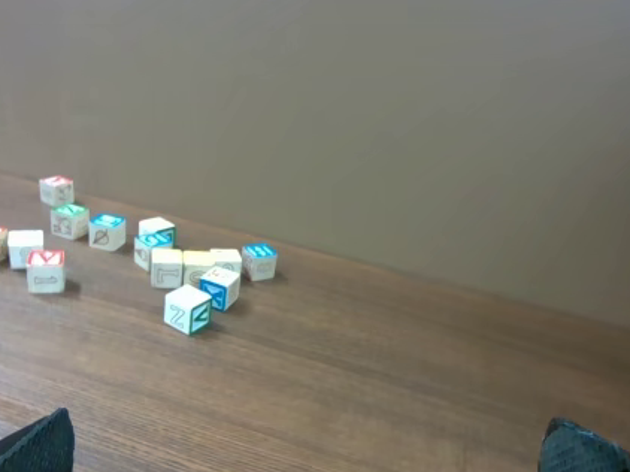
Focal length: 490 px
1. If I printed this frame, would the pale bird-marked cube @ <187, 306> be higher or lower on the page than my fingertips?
higher
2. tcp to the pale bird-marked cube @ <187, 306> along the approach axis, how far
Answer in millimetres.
294 millimetres
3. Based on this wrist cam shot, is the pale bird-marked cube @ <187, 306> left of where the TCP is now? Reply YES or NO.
YES
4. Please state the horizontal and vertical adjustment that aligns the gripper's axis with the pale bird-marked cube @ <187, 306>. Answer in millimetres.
left by 106 millimetres, then down by 138 millimetres
